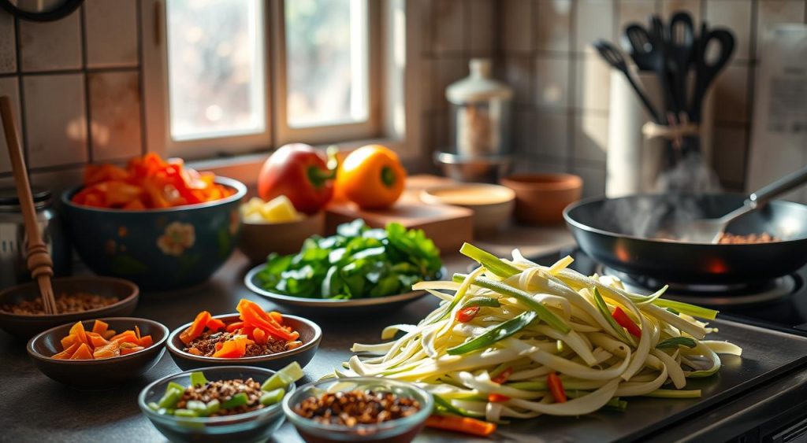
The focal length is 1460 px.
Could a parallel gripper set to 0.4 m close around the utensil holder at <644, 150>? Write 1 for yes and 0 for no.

1

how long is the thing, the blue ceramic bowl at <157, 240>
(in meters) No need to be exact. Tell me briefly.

0.2 m or so.

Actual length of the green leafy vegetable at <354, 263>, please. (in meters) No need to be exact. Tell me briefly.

I make the green leafy vegetable at <354, 263> about 0.2 m.

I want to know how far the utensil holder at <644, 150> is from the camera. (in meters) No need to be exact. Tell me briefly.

Its depth is about 2.0 m.

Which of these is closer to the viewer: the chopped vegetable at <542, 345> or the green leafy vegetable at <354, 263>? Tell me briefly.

The chopped vegetable, by the look of it.

